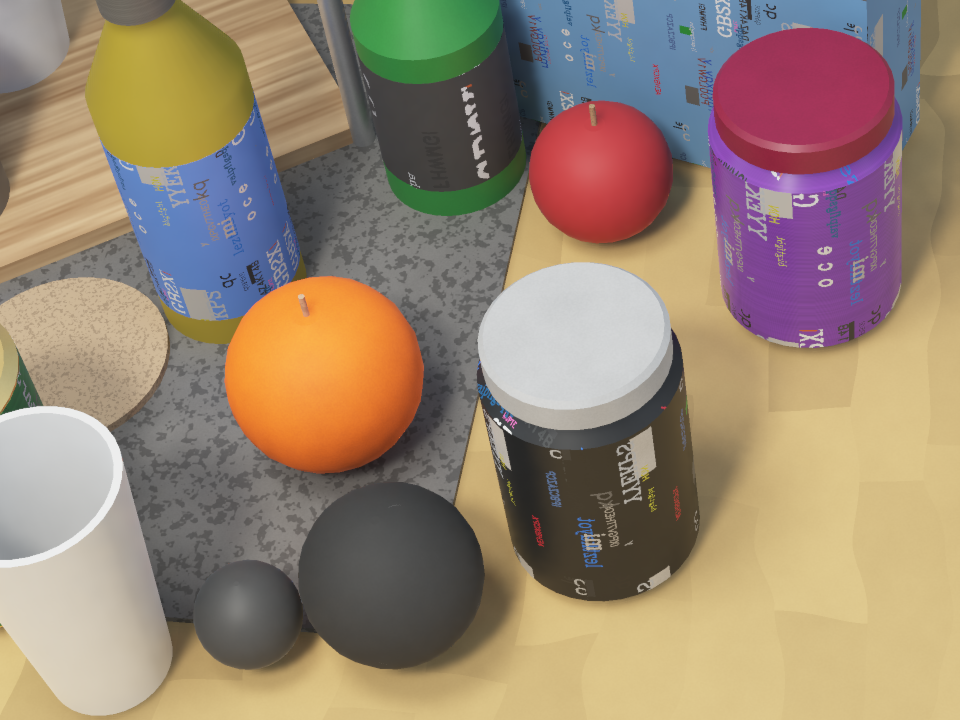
[request] Pick the nearer of the coaster at 90,345 and the ball at 391,575.
[reply] The ball.
[request] Compute the depth of the point at 281,478 in camera coordinates. [millimeters]
[reply] 875 millimeters.
[request] From where this photo was taken, how far away is the jar at 589,430? [millimeters]
[reply] 744 millimeters.
[request] Compute the depth of the cup at 86,581 in camera coordinates. [millimeters]
[reply] 746 millimeters.
[request] In this picture, how far from the camera is the point at 189,715? [millimeters]
[reply] 814 millimeters.
[request] Give the depth of the point at 357,461 relative to the camera. [millimeters]
[reply] 846 millimeters.
[request] Along the viewing direction, how far away is the point at 226,41? [millimeters]
[reply] 850 millimeters.
